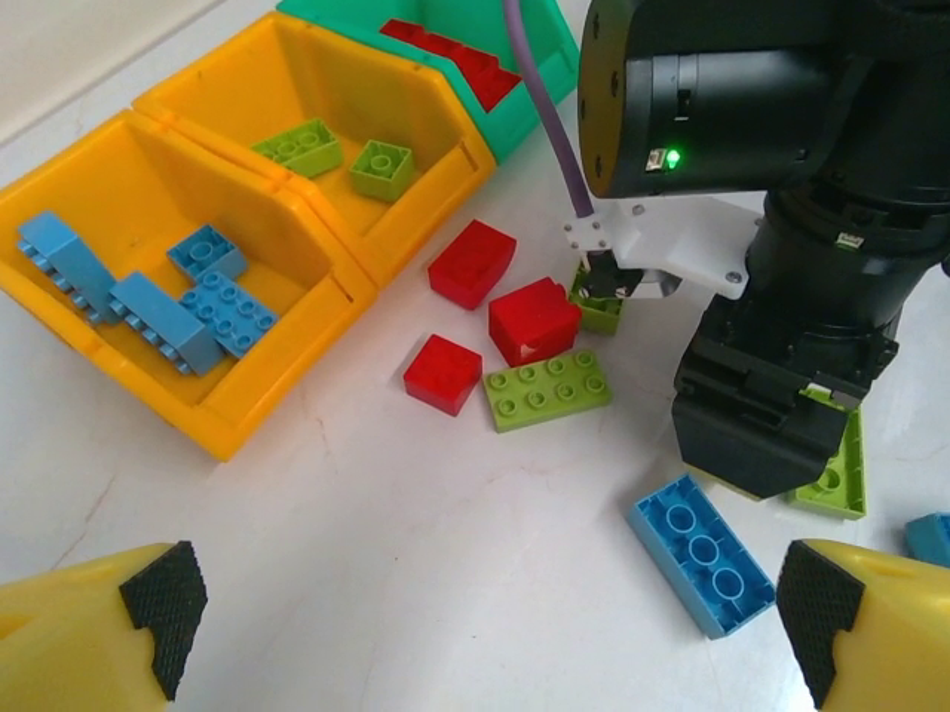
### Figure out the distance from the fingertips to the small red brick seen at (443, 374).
8.5 inches from the fingertips.

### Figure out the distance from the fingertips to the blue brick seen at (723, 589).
Distance is 8.0 inches.

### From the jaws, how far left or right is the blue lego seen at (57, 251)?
8.6 inches left.

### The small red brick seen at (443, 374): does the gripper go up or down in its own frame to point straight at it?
The gripper should go down.

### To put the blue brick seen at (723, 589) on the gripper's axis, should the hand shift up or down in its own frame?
Go down.

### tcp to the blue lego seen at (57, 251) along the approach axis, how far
Close to 8.6 inches.

